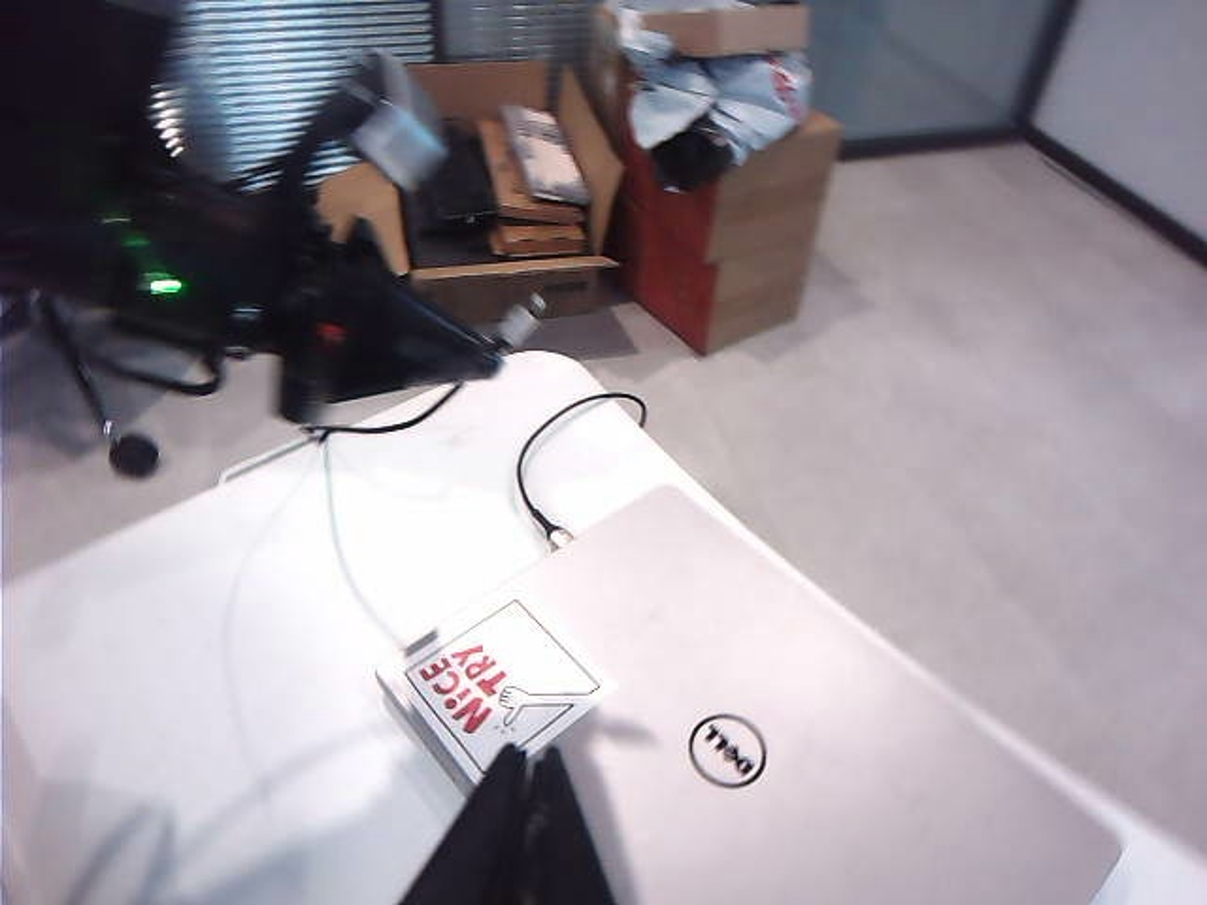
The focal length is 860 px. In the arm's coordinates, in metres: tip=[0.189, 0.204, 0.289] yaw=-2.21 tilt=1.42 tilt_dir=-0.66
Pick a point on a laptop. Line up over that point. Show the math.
Laptop: at (811, 736)
Going straight down, the gripper lands: below the picture
Offset right in the picture ≈ 0.137 m
Offset up in the picture ≈ 0.201 m
Picture right, in the arm's axes = (cos(yaw), sin(yaw)) = (cos(-2.21), sin(-2.21)) = (-0.597, -0.803)
Picture up, in the arm's axes = (-sin(yaw), cos(yaw)) = (0.803, -0.597)
Move = offset right × picture right + offset up × picture up = 0.137 × (-0.597, -0.803) + 0.201 × (0.803, -0.597) = (0.080, -0.230) m
Goal = tip + move = (0.189, 0.204) + (0.080, -0.230) = (0.269, -0.026) m
Length of the move = √(0.080² + (-0.230)²) = 0.244 m
Lined up to begin with (within 0.02 m)? 0.244 ≥ 0.02, so no
